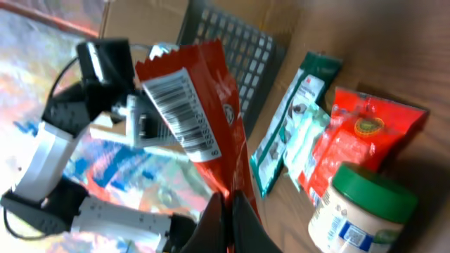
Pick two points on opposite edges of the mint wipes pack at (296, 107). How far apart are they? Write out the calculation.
Real size ≈ 29.3 cm
Endpoints: (256, 180), (326, 56)
Size in pixels = √((326 − 256)² + (180 − 56)²) = 142 px
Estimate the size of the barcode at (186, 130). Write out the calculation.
Real size ≈ 3.3 cm
Endpoints: (164, 77), (199, 161)
Size in pixels = √((199 − 164)² + (161 − 77)²) = 91 px
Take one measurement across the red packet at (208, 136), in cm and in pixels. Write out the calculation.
Real size ≈ 5.6 cm
Endpoints: (176, 51), (230, 195)
Size in pixels = √((230 − 176)² + (195 − 51)²) = 154 px
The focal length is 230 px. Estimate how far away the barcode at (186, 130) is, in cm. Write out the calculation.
Depth = focal length × real size ÷ size in pixels = 230 × 3.3 ÷ 91 = 8.3 cm
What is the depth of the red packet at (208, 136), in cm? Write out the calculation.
Depth = focal length × real size ÷ size in pixels = 230 × 5.6 ÷ 154 = 8.4 cm
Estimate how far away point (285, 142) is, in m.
0.44
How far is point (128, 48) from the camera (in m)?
0.33
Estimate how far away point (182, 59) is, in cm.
7.8
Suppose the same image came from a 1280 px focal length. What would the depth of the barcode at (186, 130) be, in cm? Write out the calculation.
Depth = focal length × real size ÷ size in pixels = 1280 × 3.3 ÷ 91 = 46.4 cm
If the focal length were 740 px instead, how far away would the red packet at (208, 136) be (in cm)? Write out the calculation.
Depth = focal length × real size ÷ size in pixels = 740 × 5.6 ÷ 154 = 26.9 cm
